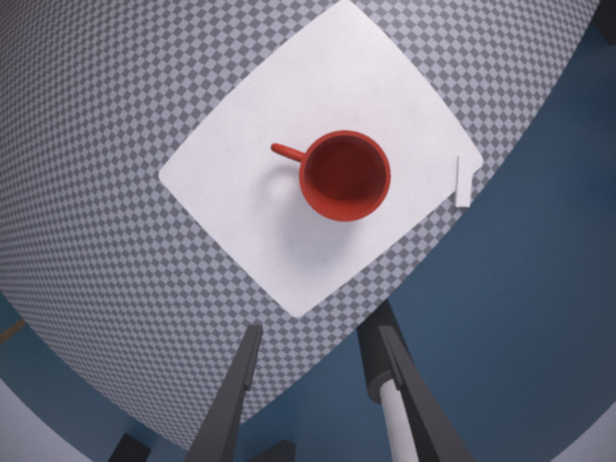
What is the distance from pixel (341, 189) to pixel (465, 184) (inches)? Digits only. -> 6.4
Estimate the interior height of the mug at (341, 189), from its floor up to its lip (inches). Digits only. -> 2.7
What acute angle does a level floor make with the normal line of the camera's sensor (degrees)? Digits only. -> 74
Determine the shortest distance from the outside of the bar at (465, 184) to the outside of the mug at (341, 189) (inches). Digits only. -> 4.4
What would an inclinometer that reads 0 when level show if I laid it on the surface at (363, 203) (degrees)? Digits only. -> 87
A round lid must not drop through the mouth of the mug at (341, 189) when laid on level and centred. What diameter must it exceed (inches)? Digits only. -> 3.2
